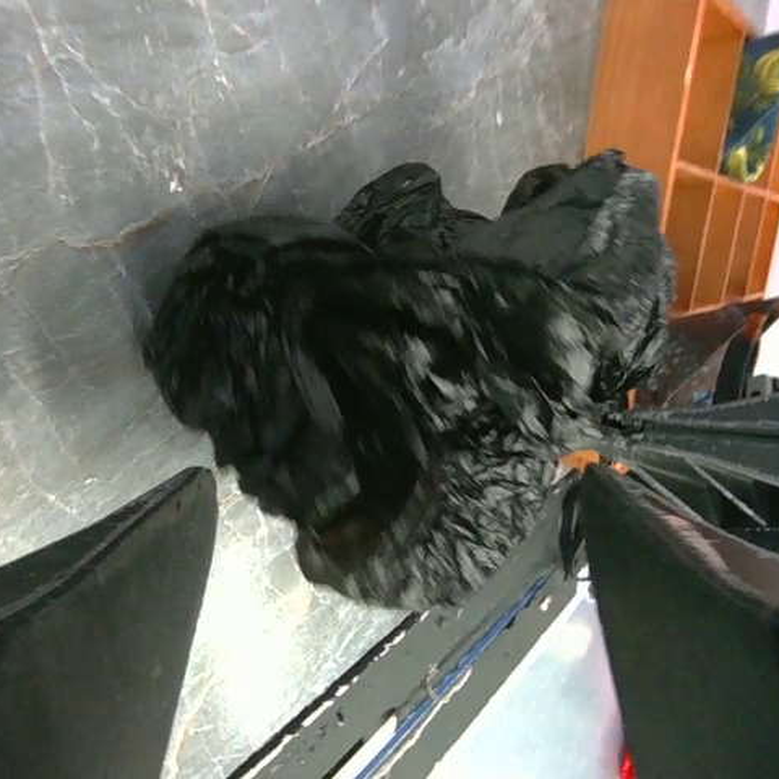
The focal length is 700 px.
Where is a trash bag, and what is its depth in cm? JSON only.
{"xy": [400, 349], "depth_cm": 16.2}
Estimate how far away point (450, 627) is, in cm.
37.9
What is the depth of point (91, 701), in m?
0.090
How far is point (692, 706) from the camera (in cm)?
9.2
